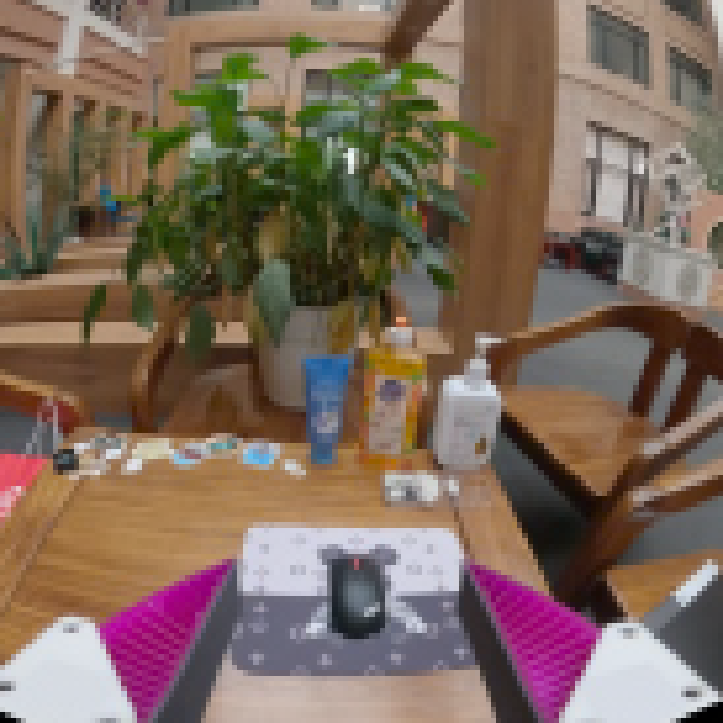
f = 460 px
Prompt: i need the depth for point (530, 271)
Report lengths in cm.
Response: Roughly 167.4cm from the viewpoint.

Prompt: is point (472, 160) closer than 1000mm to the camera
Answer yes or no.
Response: No

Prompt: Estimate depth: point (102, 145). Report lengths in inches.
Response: Estimated at 191.6in.

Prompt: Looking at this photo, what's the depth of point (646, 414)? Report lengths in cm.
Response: Its depth is about 132.2cm.

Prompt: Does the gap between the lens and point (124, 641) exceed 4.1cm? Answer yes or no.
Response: Yes

